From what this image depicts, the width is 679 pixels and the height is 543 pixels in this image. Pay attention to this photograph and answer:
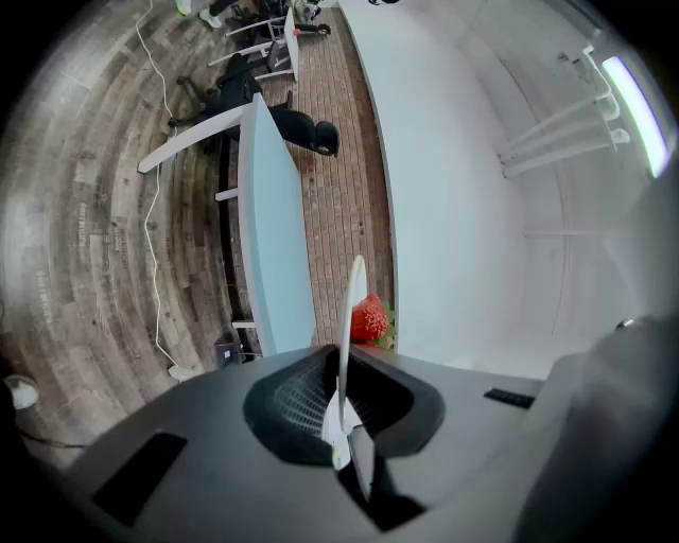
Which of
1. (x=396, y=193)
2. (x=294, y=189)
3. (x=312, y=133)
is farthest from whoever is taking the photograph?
(x=396, y=193)

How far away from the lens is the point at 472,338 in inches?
47.79

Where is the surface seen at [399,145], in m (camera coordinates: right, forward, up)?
(0.454, 0.998, 0.936)

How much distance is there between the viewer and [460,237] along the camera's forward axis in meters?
1.097

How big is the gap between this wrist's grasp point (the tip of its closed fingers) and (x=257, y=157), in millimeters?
573

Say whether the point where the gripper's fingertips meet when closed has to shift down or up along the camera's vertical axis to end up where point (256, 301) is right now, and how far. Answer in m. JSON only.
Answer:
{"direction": "down", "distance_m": 0.047}

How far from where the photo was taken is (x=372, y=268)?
1243mm

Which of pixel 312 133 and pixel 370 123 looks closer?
pixel 312 133

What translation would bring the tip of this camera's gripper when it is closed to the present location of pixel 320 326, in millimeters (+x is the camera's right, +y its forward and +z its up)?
(-163, 1173, -424)

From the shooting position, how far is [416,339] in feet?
3.943

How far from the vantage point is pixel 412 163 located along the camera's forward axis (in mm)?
1019

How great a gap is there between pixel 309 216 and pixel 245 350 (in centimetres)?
131.5

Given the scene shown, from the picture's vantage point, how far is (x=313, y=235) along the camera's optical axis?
1.190 meters

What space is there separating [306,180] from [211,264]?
0.975m

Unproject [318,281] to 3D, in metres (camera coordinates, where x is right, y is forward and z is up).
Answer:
(-0.161, 1.234, -0.099)

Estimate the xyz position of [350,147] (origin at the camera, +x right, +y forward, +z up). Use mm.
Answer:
(90, 1115, 981)

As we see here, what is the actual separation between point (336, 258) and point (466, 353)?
1503 mm

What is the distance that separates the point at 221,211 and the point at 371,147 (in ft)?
4.466

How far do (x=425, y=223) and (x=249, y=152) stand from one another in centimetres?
114.7

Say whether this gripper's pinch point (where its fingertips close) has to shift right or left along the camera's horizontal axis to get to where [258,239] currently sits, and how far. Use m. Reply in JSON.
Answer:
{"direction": "left", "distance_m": 0.243}

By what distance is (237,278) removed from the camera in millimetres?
1209

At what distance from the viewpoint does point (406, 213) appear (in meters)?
1.068

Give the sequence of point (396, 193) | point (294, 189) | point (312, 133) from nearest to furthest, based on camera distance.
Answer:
point (312, 133) < point (294, 189) < point (396, 193)

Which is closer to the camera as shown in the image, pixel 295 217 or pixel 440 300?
pixel 295 217

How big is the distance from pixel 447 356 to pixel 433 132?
6.466ft

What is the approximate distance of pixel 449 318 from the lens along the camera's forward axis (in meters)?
1.183

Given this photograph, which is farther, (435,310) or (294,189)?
(435,310)
